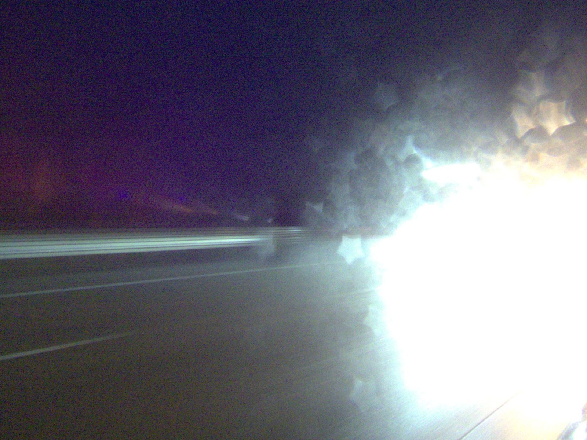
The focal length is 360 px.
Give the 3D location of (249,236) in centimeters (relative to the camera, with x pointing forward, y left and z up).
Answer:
(1429, 170, -62)

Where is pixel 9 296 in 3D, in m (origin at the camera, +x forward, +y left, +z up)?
(7.17, 5.37, -1.40)

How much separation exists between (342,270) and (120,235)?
6.89m

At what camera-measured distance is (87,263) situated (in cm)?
1233

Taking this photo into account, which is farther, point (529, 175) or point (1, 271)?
point (529, 175)

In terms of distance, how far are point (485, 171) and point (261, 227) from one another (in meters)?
8.81

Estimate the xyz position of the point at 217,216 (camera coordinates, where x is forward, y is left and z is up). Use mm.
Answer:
(39762, 8168, 357)

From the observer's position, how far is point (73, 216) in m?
10.9

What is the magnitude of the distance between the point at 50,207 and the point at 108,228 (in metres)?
1.60

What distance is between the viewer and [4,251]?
979 centimetres

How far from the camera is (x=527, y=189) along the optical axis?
15.7 m

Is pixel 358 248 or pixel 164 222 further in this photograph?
pixel 358 248

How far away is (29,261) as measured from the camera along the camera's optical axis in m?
10.1

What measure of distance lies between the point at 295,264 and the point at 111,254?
5.59 m

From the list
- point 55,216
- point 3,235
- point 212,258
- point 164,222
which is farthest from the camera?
point 212,258

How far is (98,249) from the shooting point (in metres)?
11.1

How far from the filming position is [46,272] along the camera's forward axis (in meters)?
10.3

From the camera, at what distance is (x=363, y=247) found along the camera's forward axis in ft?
59.7

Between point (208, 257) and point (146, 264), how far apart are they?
7.63ft

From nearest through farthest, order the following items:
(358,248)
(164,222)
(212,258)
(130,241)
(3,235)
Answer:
(3,235) → (130,241) → (164,222) → (212,258) → (358,248)

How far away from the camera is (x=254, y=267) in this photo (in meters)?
10.8

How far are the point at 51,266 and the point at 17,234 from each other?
1193mm
